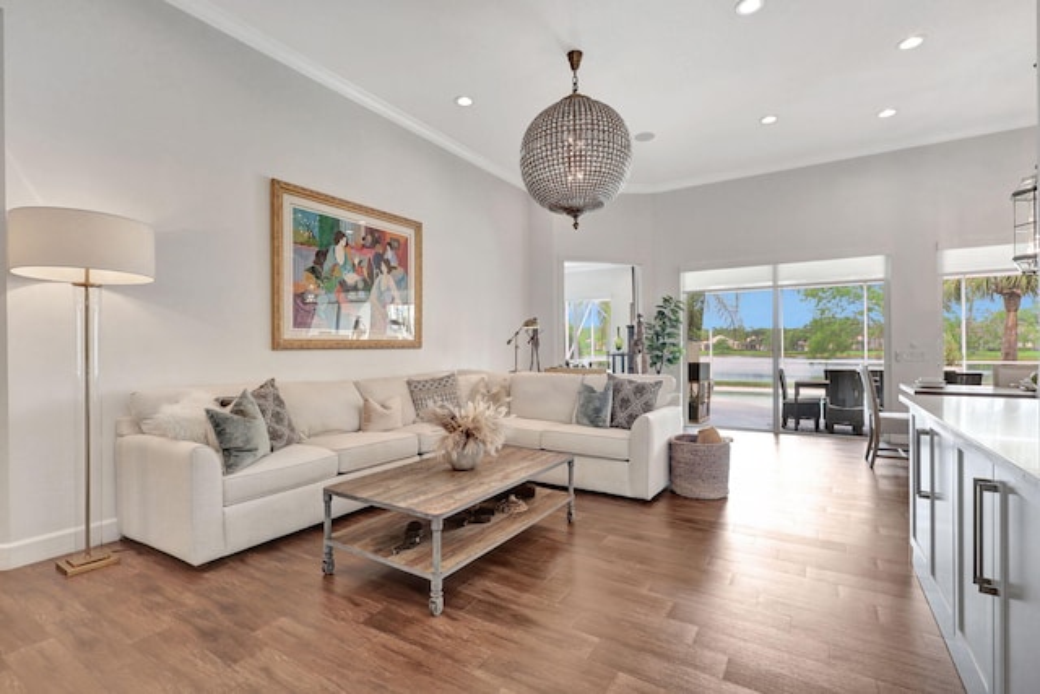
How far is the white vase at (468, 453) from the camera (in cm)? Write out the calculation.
Opposite edges: (449, 465), (484, 448)
Real size ≈ 21.8 cm
Size in the image = √((484 − 449)² + (465 − 448)²) = 39 px
Focal length ≈ 500 px
Distance from the camera = focal length × real size / size in the image = 500 × 21.8 / 39 = 279.5 cm
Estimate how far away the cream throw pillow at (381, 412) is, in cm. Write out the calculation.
Opposite edges: (361, 414), (402, 414)
Real size ≈ 32.5 cm
Size in the image = 402 − 361 = 41 px
Distance from the camera = focal length × real size / size in the image = 500 × 32.5 / 41 = 396.3 cm
